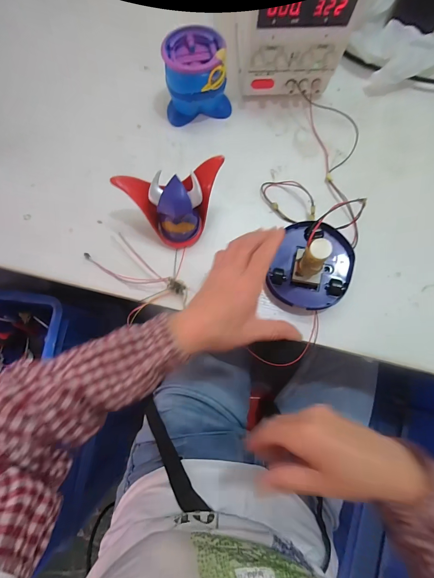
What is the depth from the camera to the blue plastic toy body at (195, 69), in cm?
38.5
